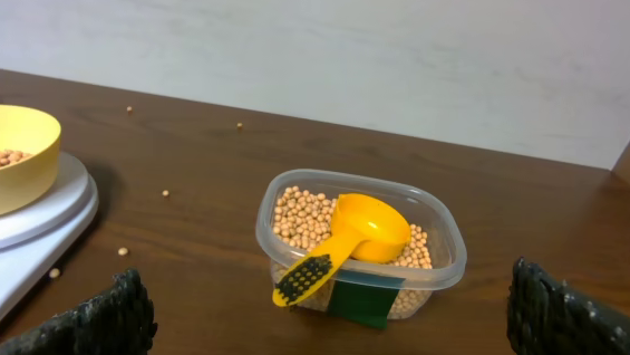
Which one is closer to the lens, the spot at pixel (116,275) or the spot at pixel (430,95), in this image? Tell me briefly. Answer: The spot at pixel (116,275) sits closer.
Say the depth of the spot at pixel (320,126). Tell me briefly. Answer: I'd say 597 mm.
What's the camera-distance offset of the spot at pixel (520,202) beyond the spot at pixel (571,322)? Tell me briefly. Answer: Roughly 422 mm.
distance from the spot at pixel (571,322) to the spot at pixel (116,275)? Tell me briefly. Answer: 303 mm
